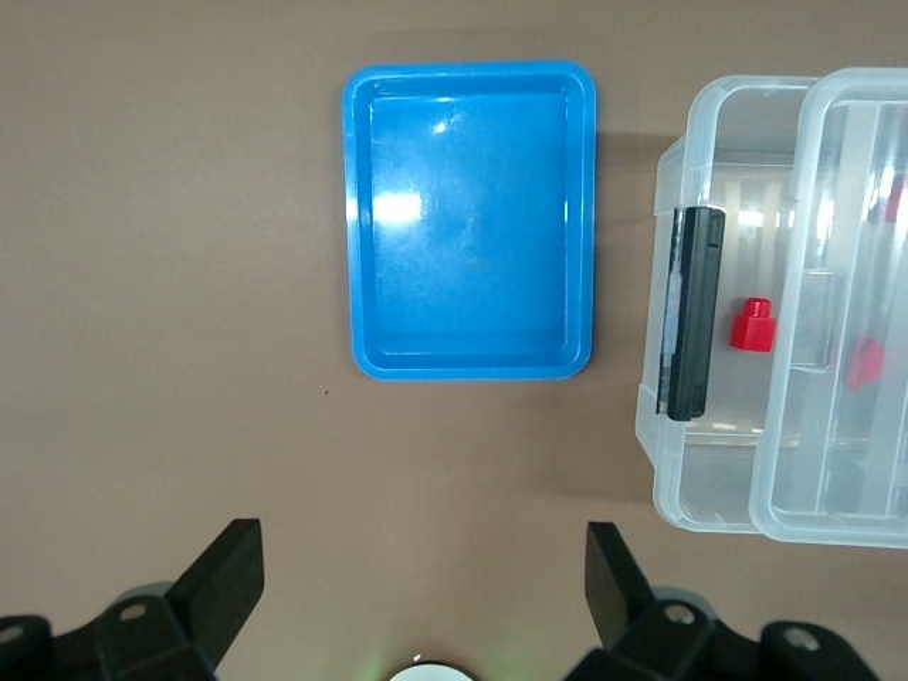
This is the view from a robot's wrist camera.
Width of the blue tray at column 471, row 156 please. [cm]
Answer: 26.2 centimetres.
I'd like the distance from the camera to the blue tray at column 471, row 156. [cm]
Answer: 60.0 centimetres.
